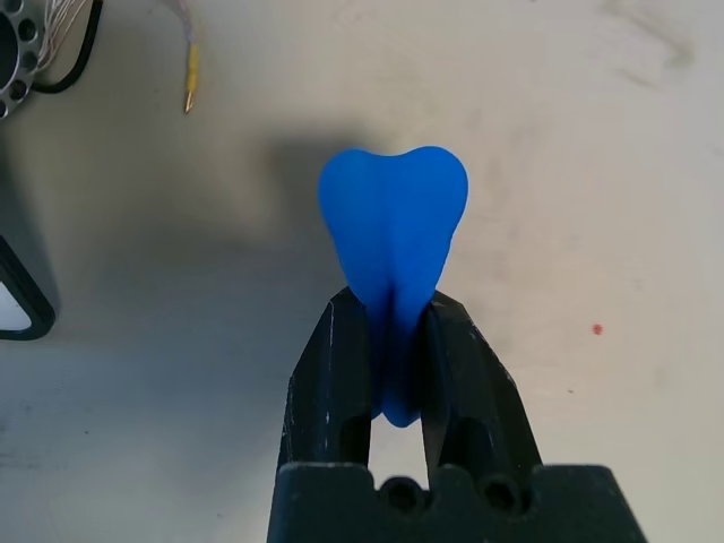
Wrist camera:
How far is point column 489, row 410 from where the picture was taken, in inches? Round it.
3
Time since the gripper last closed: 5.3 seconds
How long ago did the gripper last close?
5.3 seconds ago
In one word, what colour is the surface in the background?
White
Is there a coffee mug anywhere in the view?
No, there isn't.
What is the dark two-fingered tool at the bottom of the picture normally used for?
It is used for gripping and holding objects.
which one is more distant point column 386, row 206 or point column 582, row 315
point column 582, row 315
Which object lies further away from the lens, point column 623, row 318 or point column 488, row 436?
point column 623, row 318
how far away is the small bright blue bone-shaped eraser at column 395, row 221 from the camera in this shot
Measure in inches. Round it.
4
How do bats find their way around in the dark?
Many bats use echolocation, making high-pitched calls and listening for the echoes.
